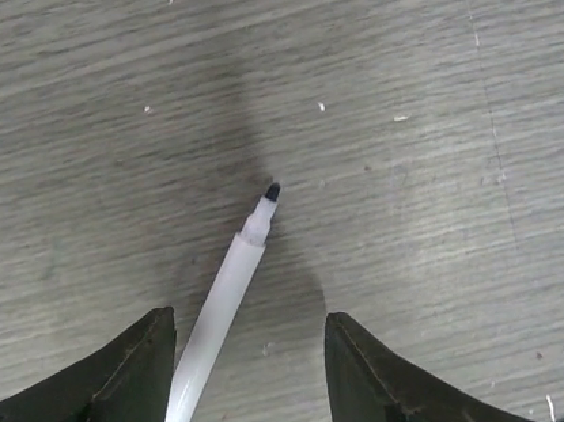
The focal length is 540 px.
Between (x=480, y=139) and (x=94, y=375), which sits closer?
(x=94, y=375)

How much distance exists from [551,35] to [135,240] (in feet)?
0.403

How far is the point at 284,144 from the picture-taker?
0.477 ft

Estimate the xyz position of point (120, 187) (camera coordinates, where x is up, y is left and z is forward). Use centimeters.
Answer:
(0.6, 4.4, 14.4)

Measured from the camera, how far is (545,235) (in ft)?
0.516

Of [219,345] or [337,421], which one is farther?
[219,345]

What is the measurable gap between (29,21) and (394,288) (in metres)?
0.121

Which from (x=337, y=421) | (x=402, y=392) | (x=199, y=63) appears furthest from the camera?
(x=199, y=63)

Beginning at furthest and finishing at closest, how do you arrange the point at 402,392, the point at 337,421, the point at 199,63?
the point at 199,63 > the point at 337,421 > the point at 402,392

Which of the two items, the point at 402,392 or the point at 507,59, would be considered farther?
the point at 507,59

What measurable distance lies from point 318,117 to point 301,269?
0.043 metres

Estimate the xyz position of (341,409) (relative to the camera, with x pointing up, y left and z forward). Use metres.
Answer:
(-0.043, -0.013, 0.113)

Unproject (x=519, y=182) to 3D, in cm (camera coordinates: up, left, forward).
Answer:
(0.8, -6.6, 15.3)

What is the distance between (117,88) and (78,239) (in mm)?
43

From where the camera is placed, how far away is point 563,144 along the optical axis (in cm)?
15.2

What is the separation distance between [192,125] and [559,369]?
136 mm

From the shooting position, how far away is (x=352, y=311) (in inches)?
6.23

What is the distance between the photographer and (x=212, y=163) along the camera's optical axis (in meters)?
0.145

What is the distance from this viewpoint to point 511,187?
153 millimetres

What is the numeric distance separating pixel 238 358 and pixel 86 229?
59 mm

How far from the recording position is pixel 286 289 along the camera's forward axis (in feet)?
0.508

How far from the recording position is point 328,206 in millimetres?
150

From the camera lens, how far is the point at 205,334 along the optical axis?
0.151 meters
